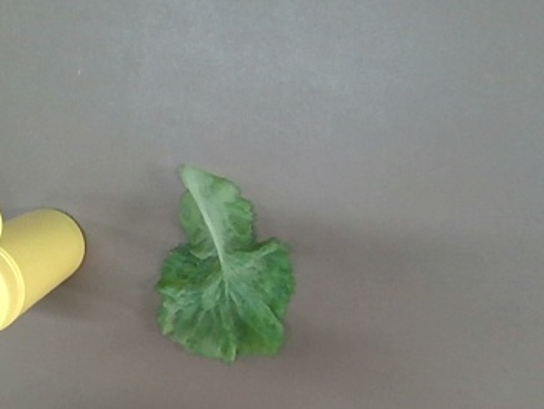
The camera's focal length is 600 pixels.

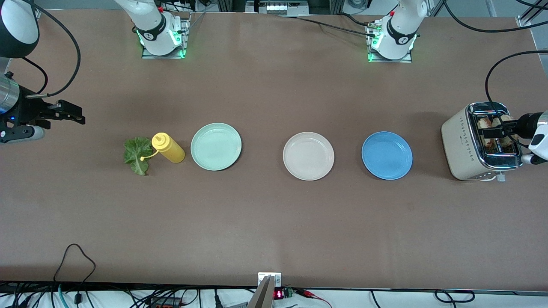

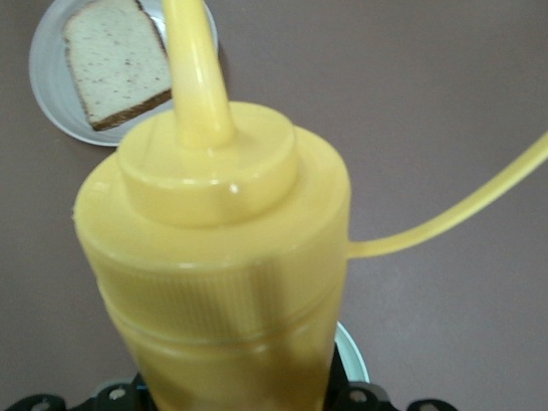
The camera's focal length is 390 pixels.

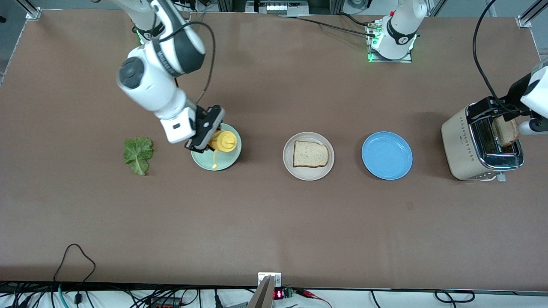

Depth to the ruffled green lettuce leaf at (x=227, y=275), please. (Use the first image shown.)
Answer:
It's 492 mm away.
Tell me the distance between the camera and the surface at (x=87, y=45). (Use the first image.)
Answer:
484 mm from the camera.
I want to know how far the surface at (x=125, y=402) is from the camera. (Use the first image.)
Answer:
It's 523 mm away.
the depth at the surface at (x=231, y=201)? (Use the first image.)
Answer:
The camera is 487 mm from the surface at (x=231, y=201).
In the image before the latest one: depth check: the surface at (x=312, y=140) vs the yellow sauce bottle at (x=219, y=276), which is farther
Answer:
The surface at (x=312, y=140) lies farther out.
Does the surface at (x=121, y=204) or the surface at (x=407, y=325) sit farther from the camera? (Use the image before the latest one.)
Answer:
It's the surface at (x=407, y=325).
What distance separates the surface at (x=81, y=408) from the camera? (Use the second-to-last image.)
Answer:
I'd estimate 112 mm.
